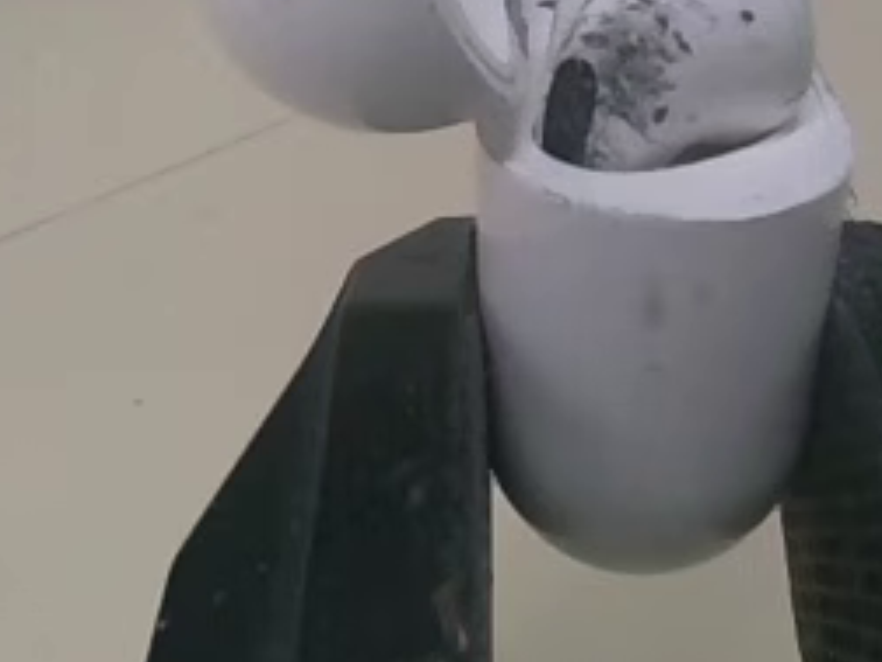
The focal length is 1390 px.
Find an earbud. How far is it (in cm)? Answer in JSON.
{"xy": [680, 57], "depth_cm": 7.0}
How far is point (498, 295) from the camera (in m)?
0.076
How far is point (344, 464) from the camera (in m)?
0.066
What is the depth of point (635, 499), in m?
0.076
